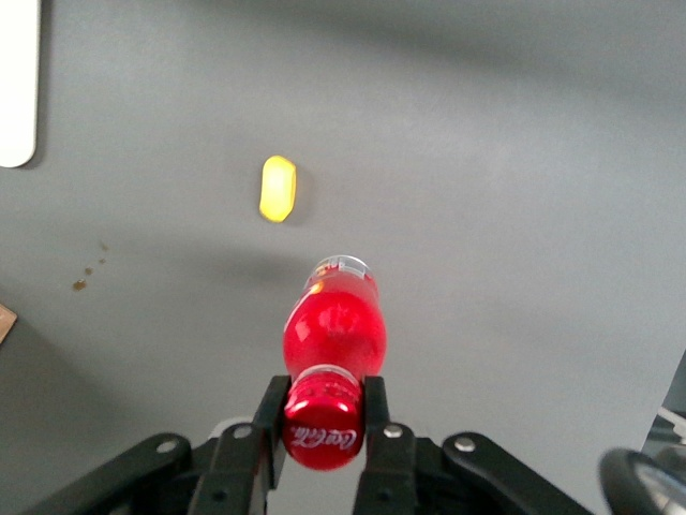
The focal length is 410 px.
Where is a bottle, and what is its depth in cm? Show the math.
Pixel: (334, 332)
Edges: (285, 362), (381, 363)
Size in the image = √((381 - 285)² + (363 - 362)²) = 96 px
Actual size ≈ 4.3 cm
Distance = focal length · actual size / size in the image = 410 · 4.3 / 96 = 18.4 cm
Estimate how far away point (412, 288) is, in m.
0.580
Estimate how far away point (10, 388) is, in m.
0.629
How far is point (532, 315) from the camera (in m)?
0.587
